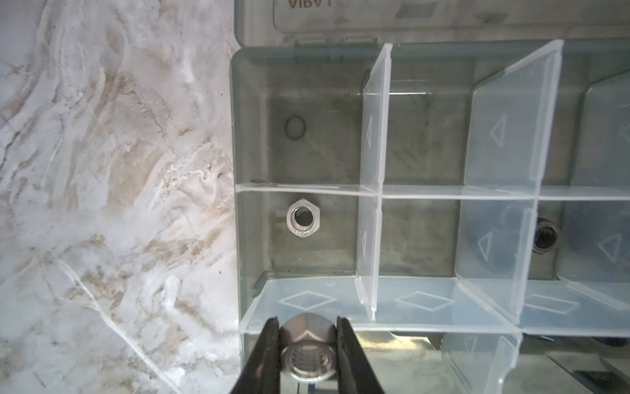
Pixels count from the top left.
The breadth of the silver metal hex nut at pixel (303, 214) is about 3 cm.
